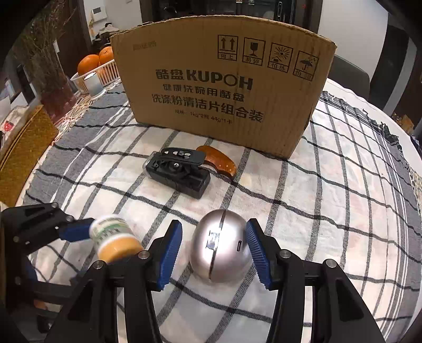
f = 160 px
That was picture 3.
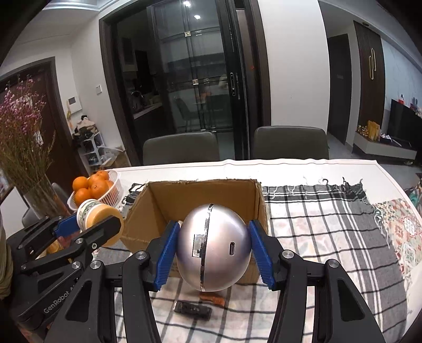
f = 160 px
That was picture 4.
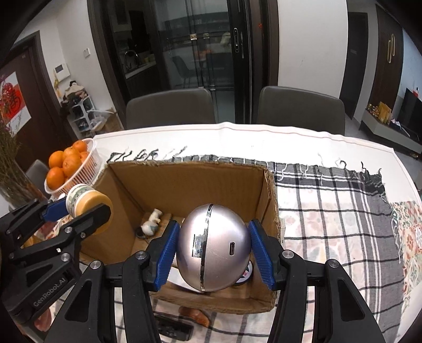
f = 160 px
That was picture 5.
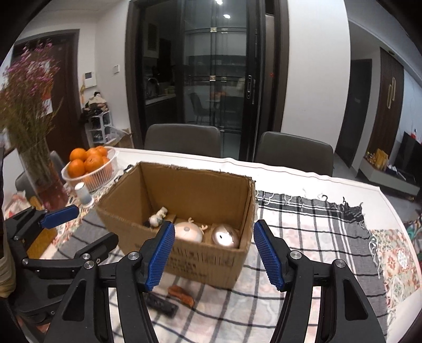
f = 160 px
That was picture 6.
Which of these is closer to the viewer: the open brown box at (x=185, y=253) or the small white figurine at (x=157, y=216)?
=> The open brown box.
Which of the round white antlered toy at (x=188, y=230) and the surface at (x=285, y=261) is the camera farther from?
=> The round white antlered toy at (x=188, y=230).
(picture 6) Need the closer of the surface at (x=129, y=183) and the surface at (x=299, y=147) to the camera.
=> The surface at (x=129, y=183).
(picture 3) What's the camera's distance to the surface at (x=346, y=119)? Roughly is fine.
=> 254 mm.
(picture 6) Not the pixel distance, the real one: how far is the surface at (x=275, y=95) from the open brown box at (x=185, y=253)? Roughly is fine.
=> 1415 mm.
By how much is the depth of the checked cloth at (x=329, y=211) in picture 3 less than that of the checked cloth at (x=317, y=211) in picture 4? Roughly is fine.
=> 234 mm.
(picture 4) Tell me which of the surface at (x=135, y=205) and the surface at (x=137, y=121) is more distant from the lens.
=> The surface at (x=137, y=121).
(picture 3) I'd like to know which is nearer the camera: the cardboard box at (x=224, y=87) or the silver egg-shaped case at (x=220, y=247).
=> The silver egg-shaped case.
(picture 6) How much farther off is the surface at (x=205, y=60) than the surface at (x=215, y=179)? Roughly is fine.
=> 876 mm.
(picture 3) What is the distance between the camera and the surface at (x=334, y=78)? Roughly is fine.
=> 401 mm.
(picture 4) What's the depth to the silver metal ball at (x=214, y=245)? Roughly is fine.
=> 94 mm.
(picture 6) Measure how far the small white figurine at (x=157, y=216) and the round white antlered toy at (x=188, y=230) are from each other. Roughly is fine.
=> 82 mm.
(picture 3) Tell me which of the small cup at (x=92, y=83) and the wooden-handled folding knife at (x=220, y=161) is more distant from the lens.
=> The small cup.
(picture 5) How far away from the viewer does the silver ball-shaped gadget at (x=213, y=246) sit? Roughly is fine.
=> 93 mm.
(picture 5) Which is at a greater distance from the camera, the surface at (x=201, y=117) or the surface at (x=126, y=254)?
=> The surface at (x=201, y=117).
